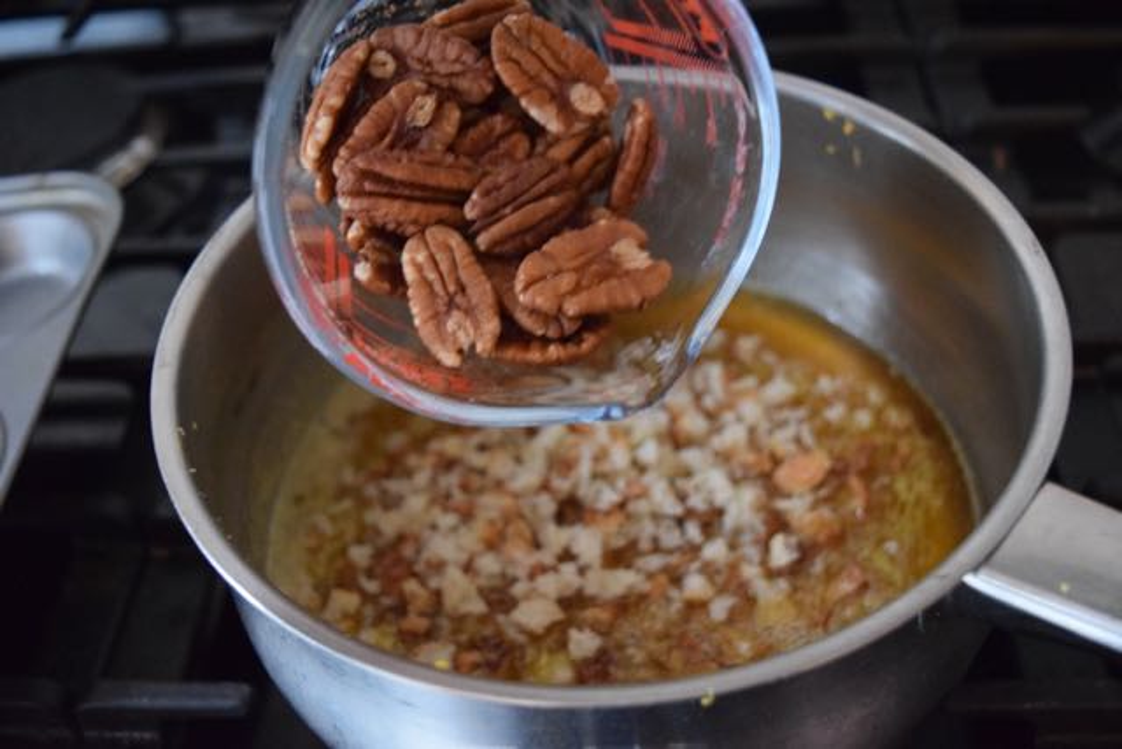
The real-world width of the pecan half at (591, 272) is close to 17 mm.
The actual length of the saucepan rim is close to 165 mm.
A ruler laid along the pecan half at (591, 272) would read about 32 mm.
